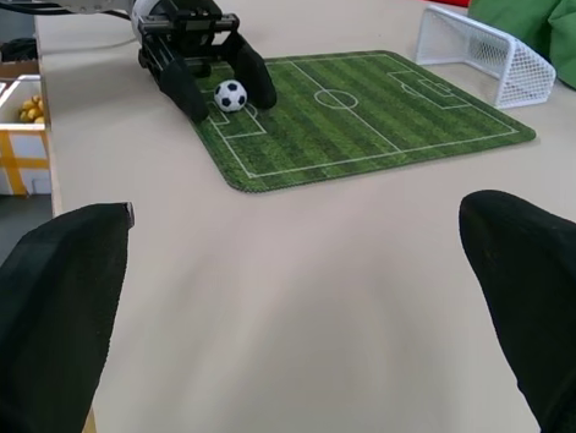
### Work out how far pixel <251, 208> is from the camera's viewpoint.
25.4cm.

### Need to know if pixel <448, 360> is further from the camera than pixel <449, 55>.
No.

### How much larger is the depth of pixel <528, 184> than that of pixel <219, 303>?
9.5cm.

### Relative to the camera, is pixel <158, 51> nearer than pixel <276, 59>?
Yes.

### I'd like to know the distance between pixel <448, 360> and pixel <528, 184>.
15.9cm.

